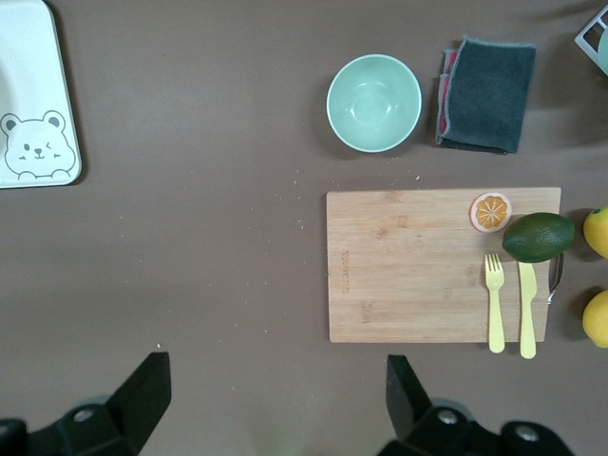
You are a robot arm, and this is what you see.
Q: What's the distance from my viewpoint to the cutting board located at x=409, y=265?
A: around 54.7 cm
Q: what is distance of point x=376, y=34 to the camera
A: around 50.2 cm
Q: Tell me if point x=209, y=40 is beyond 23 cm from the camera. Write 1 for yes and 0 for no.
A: 1
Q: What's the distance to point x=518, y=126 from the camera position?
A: around 49.3 cm
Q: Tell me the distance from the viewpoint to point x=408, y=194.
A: around 52.7 cm
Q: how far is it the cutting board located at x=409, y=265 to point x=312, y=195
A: around 18.0 cm
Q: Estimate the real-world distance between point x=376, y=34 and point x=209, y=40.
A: around 23.5 cm
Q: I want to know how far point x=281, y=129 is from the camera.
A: around 53.7 cm
